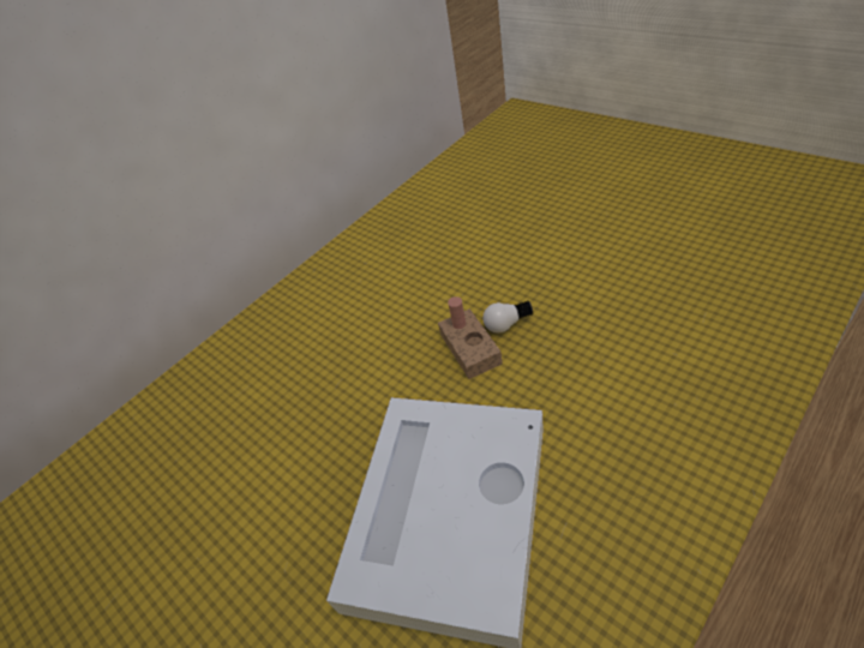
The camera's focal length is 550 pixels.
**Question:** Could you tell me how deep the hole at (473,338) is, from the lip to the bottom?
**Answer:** 0.3 in

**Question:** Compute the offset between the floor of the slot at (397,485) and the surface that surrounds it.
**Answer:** 0.3 in

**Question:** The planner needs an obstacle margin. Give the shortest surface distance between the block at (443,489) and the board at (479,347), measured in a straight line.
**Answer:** 2.0 in

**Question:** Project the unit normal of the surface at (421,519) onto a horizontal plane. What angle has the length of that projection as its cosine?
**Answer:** 90°

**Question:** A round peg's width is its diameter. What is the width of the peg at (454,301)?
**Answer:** 0.6 in

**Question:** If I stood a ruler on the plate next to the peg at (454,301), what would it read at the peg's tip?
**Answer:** 1.3 in

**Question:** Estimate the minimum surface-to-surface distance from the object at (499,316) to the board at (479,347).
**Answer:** 0.2 in

